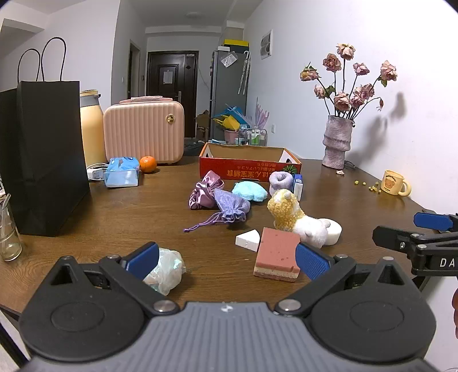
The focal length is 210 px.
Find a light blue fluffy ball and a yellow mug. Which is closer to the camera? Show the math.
Light blue fluffy ball: at (250, 190), depth ≈ 53.6 cm
Yellow mug: at (393, 181), depth ≈ 64.6 cm
Depths: 53.6 < 64.6
Closer: light blue fluffy ball
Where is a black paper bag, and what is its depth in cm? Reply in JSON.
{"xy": [53, 110], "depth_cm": 32.5}
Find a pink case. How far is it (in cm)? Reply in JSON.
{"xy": [140, 127], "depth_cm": 69.1}
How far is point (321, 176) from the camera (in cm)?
78.1
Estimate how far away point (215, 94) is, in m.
3.055
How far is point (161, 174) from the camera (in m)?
0.694
